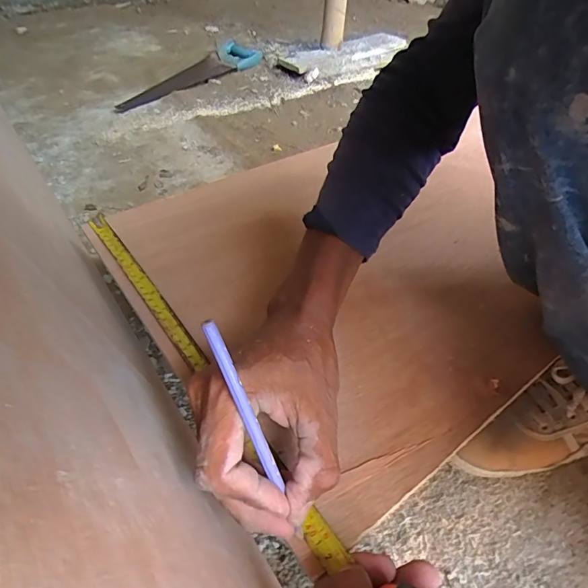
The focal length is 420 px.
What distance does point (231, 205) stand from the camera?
51.5 cm

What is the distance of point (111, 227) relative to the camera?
1.520 feet

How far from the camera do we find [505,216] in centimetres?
25.0

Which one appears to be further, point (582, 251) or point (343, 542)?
point (343, 542)

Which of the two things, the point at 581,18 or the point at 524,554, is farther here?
the point at 524,554

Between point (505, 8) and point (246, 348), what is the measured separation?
0.701 ft

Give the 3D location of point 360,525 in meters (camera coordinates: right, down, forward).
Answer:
(0.043, 0.148, 0.270)

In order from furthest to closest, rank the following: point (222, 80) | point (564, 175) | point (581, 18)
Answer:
point (222, 80), point (564, 175), point (581, 18)

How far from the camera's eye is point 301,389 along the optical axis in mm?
252

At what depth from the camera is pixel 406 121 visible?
321 mm

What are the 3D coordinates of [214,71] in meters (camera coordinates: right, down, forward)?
(-0.207, -0.577, 1.093)

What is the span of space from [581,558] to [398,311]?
0.264m

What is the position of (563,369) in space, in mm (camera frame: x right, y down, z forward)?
(244, 69, 381)

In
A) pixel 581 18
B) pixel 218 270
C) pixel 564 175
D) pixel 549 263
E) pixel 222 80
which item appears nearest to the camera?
pixel 581 18

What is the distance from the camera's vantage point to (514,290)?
1.406 feet

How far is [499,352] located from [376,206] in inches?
6.76

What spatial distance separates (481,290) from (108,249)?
0.389 m

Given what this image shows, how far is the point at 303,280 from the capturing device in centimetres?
30.6

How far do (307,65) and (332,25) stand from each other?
0.160m

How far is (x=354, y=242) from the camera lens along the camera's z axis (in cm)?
32.1

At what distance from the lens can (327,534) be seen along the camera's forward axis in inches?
10.39

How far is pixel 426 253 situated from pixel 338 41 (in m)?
0.997
